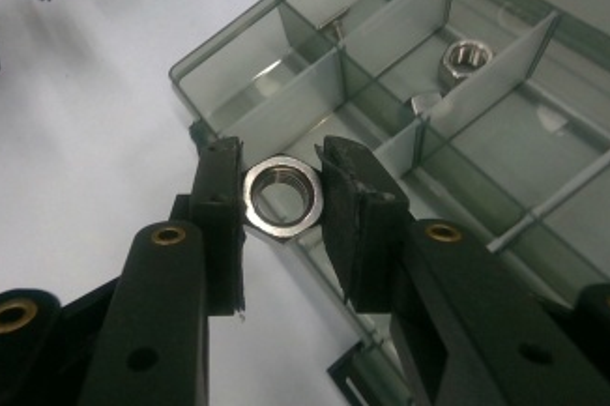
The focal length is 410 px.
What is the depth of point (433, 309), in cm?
6.3
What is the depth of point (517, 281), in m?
0.061
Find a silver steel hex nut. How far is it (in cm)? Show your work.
Location: (281, 169)
Edge pixels: (283, 156), (283, 242)
Apparent size = 242 - 156 = 86 px
Actual size ≈ 2.2 cm
Depth = focal length × actual size / apparent size = 410 × 2.2 / 86 = 10.5 cm
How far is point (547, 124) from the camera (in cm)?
17.2
